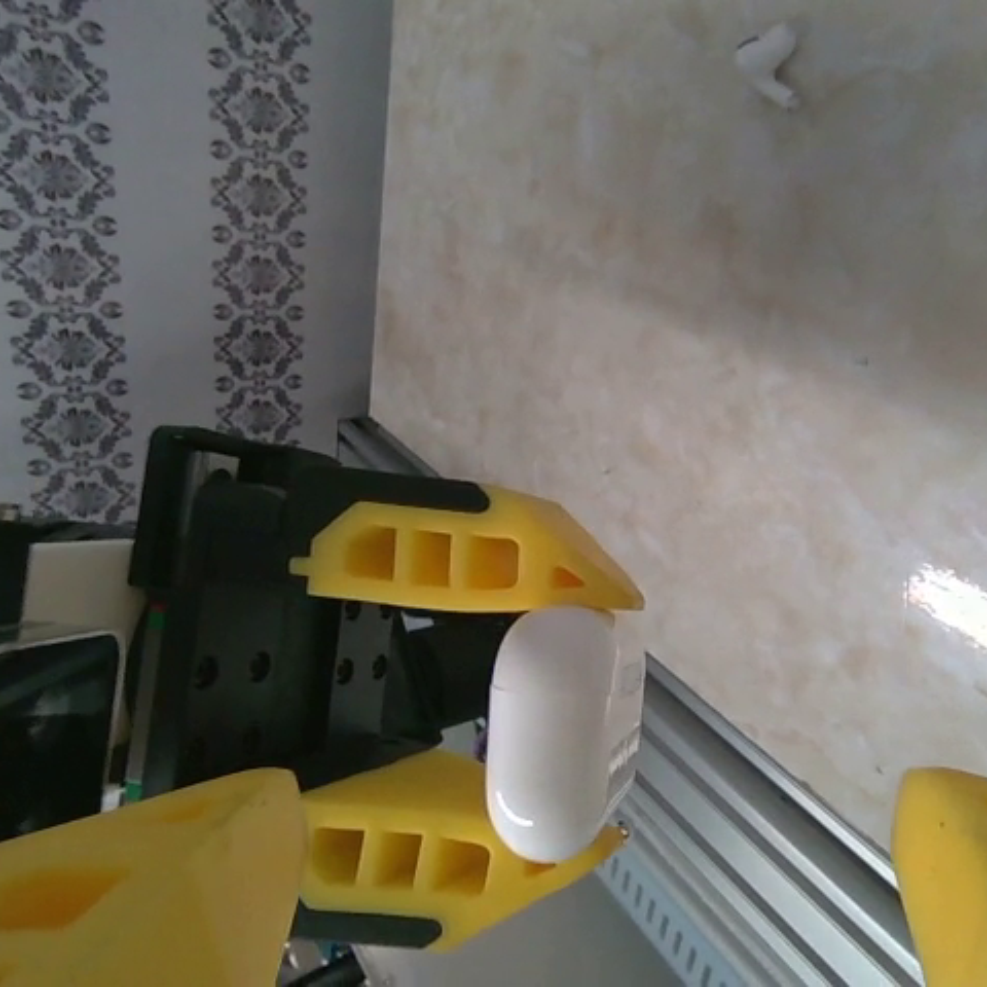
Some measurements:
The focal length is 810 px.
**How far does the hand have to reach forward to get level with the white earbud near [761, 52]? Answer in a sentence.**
The approach depth from the fingertips to the white earbud near [761, 52] is about 28.2 centimeters.

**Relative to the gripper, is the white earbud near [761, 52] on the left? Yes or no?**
no

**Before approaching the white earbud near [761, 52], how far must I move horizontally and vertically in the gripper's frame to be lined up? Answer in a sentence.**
The sideways and vertical offset from the gripper's axis to the white earbud near [761, 52] is 6.4 centimeters right and 9.4 centimeters up.

